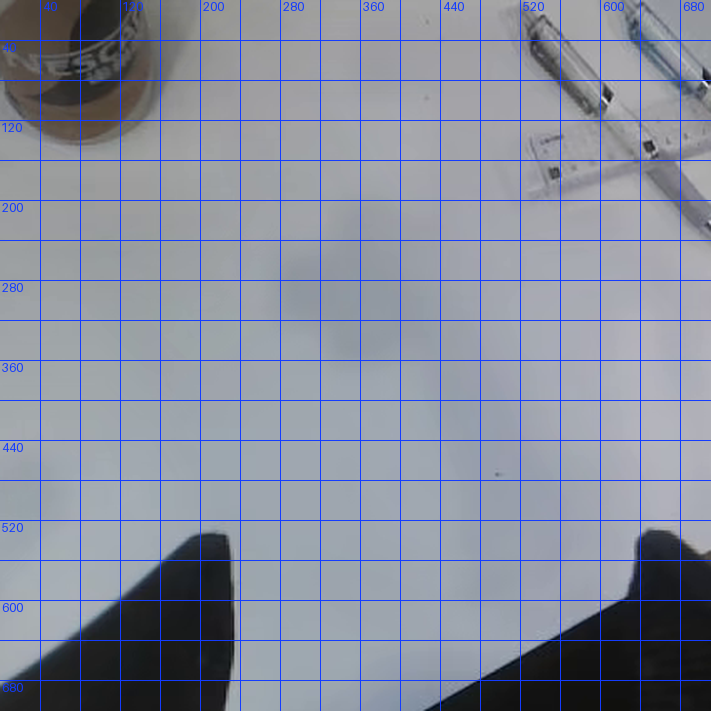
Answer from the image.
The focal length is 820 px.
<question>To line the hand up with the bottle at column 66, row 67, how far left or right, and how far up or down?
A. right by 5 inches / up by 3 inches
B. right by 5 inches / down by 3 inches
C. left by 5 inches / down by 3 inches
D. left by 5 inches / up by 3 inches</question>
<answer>D</answer>
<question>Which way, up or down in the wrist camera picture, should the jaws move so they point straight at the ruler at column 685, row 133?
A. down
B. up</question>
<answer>B</answer>
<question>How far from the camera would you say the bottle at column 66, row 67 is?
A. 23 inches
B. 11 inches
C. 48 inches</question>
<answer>B</answer>
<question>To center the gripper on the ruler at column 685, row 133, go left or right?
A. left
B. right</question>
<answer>B</answer>
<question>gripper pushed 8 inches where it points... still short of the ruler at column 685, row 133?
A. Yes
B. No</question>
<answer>A</answer>
